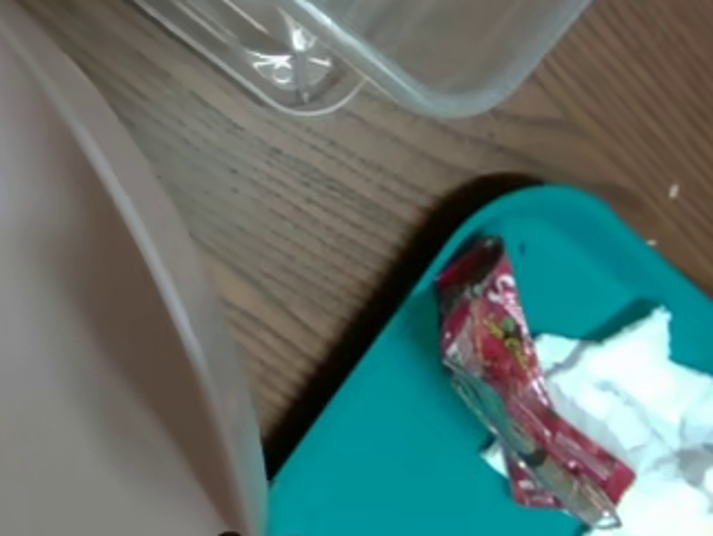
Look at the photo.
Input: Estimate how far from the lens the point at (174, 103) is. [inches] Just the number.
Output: 9.2
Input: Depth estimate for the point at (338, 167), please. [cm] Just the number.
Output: 26.3
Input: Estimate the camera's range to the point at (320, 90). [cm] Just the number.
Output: 24.9
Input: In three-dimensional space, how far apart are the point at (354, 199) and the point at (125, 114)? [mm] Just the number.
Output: 87
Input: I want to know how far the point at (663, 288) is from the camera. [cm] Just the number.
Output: 32.3
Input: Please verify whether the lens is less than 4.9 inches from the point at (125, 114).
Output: No
